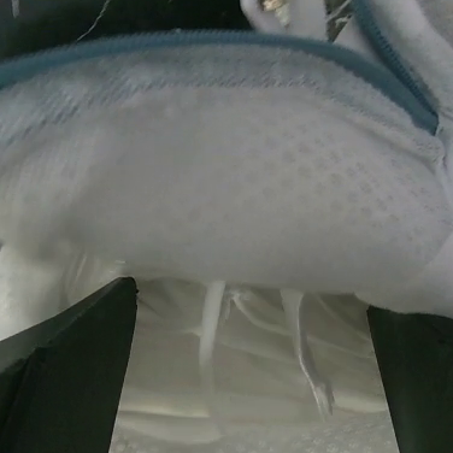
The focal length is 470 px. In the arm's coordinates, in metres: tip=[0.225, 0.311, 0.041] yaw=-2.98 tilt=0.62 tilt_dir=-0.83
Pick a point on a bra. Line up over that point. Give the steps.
Bra: pixel (215, 349)
Going straight down, the gripper lands at: (249, 289)
Error right in the image ≈ -0.004 m
Error up in the image ≈ -0.013 m
Image right, in the arm's axes = (cos(yaw), sin(yaw)) = (cos(-2.98), sin(-2.98)) = (-0.987, -0.161)
Image up, in the arm's axes = (-sin(yaw), cos(yaw)) = (0.161, -0.987)
Move = error right × image right + error up × image up = -0.004 × (-0.987, -0.161) + (-0.013) × (0.161, -0.987) = (0.002, 0.013) m
Goal = tip + move = (0.225, 0.311) + (0.002, 0.013) = (0.227, 0.324) m
Length of the move = √(0.002² + 0.013²) = 0.013 m
Lined up before the move (within 0.02 m)? 0.013 < 0.02, so yes
